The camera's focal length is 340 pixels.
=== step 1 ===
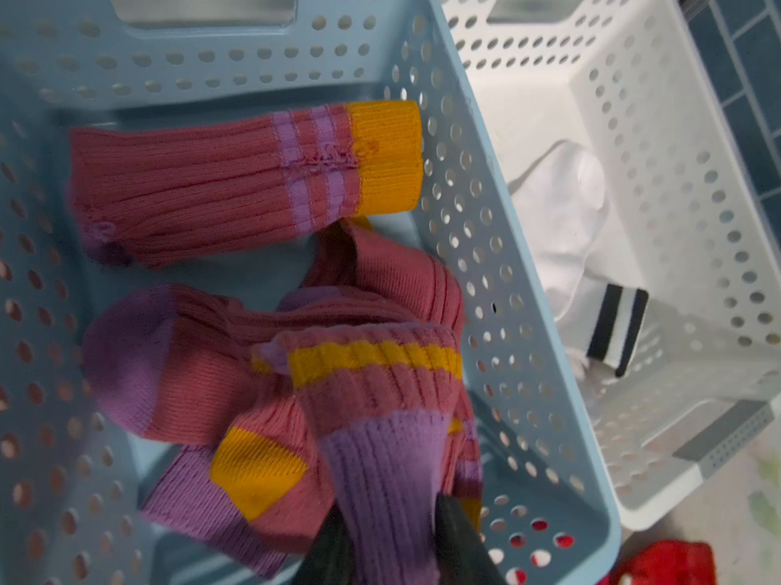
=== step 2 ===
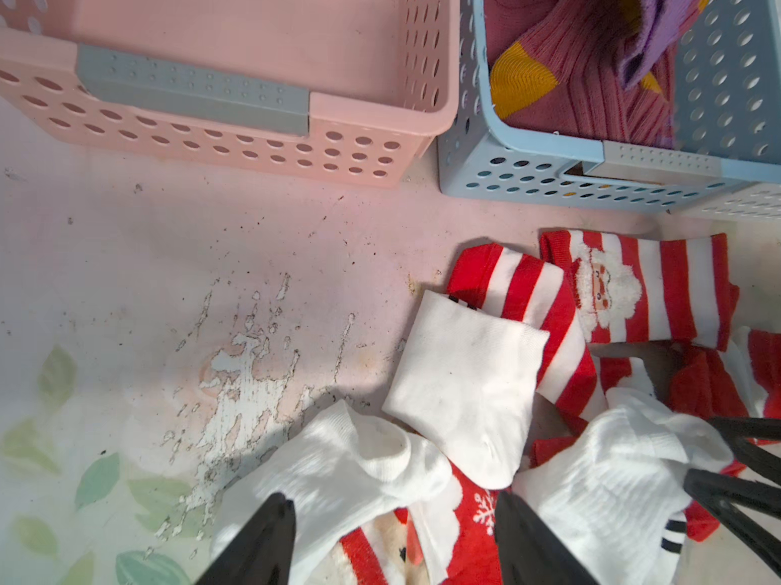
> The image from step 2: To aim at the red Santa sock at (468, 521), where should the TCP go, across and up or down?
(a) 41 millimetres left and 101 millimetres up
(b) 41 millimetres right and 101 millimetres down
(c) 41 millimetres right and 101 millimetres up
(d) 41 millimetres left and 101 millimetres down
b
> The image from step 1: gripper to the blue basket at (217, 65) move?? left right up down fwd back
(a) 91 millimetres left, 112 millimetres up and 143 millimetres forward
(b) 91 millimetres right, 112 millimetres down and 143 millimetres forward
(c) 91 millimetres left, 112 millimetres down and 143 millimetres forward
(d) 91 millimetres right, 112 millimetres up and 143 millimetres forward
a
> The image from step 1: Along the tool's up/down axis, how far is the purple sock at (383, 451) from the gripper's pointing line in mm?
18 millimetres up
